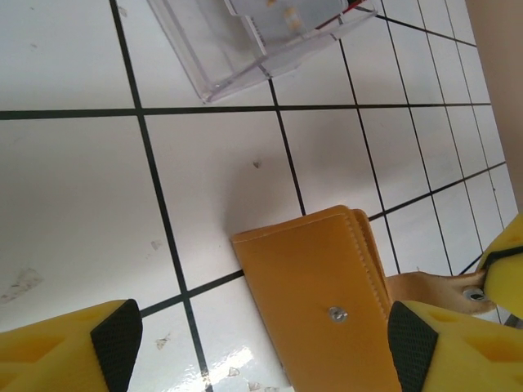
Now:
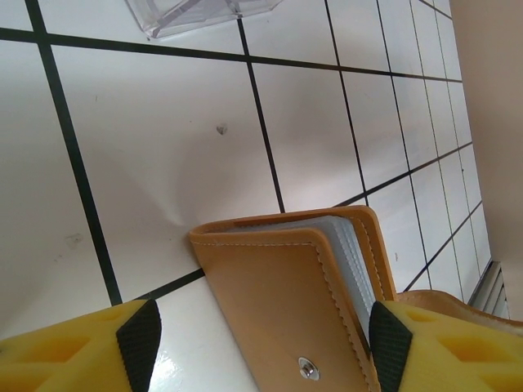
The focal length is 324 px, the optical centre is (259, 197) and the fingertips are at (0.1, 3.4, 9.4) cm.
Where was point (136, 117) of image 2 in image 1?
[196, 158]
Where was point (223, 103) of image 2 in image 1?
[258, 143]
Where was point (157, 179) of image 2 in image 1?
[211, 202]
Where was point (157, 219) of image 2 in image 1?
[211, 231]
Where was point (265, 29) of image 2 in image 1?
[291, 83]
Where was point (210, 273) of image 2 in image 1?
[248, 272]
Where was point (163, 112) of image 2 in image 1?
[214, 154]
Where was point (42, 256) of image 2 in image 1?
[138, 254]
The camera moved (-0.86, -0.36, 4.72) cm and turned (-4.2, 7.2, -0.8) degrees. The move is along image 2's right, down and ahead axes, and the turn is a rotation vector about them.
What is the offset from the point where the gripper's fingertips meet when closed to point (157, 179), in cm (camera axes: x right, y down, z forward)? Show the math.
Same point in image 1: (211, 202)
Lens distortion: small, but there's too little parallax to triangulate reliably
Estimated depth ≈ 13.5 cm
Right of the camera = (x - centre x) × depth / focal length = (157 - 259) × 13.5 / 324 = -4.2 cm
Down from the camera = (y - centre y) × depth / focal length = (179 - 197) × 13.5 / 324 = -0.8 cm
From the fingertips = (right, down, depth) - fingertips = (-4.2, -0.8, 13.5) - (0.1, 3.4, 9.4) = (-4.3, -4.2, 4.1) cm
Between the fingers? no
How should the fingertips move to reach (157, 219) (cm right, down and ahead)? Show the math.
Same point in image 1: (211, 231)
Lens distortion: small
With the camera's turn undone = (211, 231) rotated by (4.2, -7.2, 0.8) degrees = (168, 207)
Disparity in y = 207 - 219 = -12 px
Pixels from centre = 207 - 197 = 10 px
Depth = (focal length × move down - pixels from centre × move ahead) / disparity = (324 × (-0.36) - 10 × 4.72) / (-12) = (-116.64 - 47.2) / (-12) = -163.84 / (-12) = 13.7 cm
Right of the camera = (x - centre x) × depth / focal length = (157 - 259) × 13.7 / 324 = -4.3 cm
Down from the camera = (y - centre y) × depth / focal length = (219 - 197) × 13.7 / 324 = 0.9 cm
From the fingertips = (right, down, depth) - fingertips = (-4.3, 0.9, 13.7) - (0.1, 3.4, 9.4) = (-4.4, -2.5, 4.3) cm
Between the fingers? no
